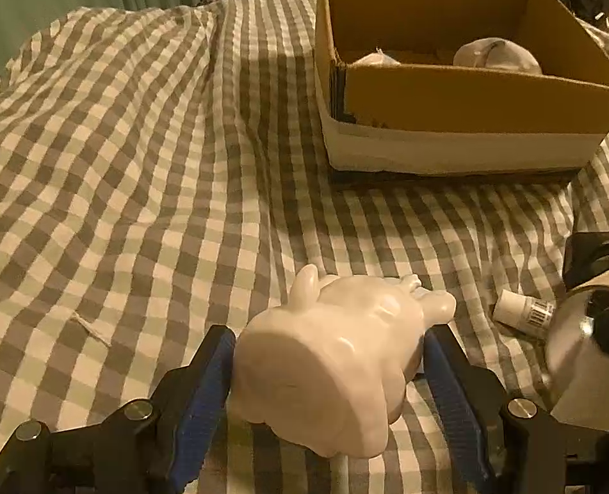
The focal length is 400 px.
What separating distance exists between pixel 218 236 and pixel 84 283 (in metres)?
0.070

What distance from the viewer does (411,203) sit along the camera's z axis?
0.862 ft

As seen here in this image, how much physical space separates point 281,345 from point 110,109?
7.08 inches

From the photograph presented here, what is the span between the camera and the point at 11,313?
109 millimetres

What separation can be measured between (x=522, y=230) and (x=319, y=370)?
22.4cm

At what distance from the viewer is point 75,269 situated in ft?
0.494

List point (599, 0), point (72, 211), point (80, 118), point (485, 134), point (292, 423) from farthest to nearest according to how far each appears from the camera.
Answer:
1. point (599, 0)
2. point (485, 134)
3. point (80, 118)
4. point (72, 211)
5. point (292, 423)

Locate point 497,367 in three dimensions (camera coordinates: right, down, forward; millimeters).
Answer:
(104, 67, 191)

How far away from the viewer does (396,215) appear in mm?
257

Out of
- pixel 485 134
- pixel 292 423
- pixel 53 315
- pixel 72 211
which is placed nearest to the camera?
pixel 292 423

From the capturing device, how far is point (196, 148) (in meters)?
0.251

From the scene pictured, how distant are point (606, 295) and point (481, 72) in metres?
0.130

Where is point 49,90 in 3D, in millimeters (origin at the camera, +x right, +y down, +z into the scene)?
(-158, -93, 191)

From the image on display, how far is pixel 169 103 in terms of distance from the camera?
0.266m

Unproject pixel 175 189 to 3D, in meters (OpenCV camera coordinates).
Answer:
(-0.074, -0.032, 0.215)

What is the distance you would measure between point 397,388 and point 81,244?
0.474 feet

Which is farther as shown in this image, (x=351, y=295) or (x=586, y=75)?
(x=586, y=75)

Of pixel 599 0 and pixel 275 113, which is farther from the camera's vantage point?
pixel 599 0

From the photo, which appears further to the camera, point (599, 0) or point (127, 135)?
point (599, 0)

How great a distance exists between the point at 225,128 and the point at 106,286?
0.478 feet

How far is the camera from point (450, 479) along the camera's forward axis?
0.144 m

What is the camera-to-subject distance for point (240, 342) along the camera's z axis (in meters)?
0.100

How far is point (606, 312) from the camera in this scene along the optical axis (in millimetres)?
107
